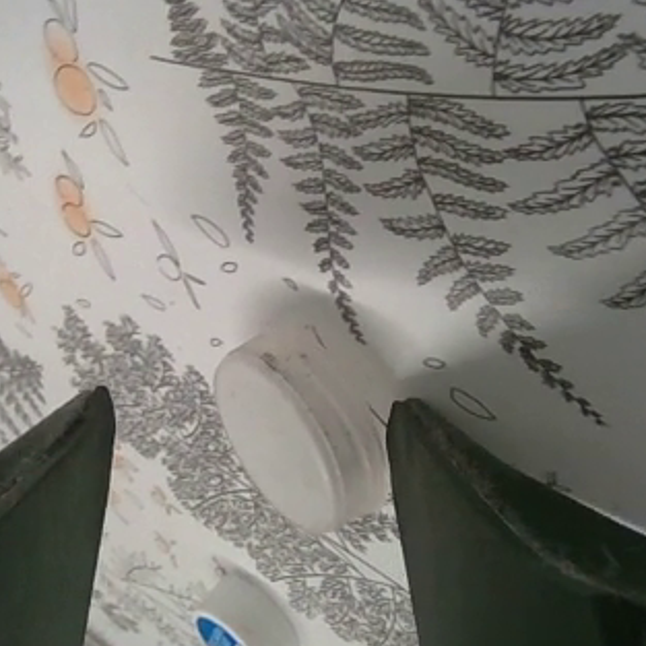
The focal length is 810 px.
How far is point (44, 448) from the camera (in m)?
0.112
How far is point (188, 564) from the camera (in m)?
0.263
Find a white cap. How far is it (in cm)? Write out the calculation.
Position in the image: (304, 428)
Edge pixels: (252, 339), (383, 503)
Apparent size = √((383 - 252)² + (503 - 339)²) = 210 px
Real size ≈ 4.0 cm
Depth = focal length × real size / apparent size = 810 × 4.0 / 210 = 15.4 cm
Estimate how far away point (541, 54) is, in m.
0.097
